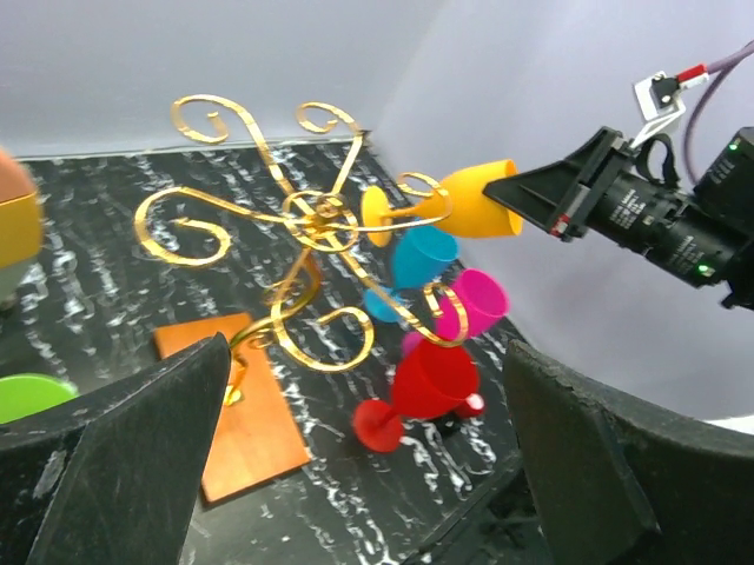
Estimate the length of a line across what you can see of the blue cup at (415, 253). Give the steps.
Physical size ≈ 7.2 cm
Opposite edges: (402, 240), (438, 276)
Apparent size = √((438 - 402)² + (276 - 240)²) = 51 px
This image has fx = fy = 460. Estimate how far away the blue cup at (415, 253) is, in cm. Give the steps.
Distance from the camera = focal length × physical size / apparent size = 460 × 7.2 / 51 = 64.9 cm
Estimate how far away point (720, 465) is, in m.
0.055
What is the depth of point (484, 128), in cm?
89.7
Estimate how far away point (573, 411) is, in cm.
9.5
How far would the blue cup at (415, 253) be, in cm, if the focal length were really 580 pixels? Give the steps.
Distance from the camera = focal length × physical size / apparent size = 580 × 7.2 / 51 = 81.9 cm
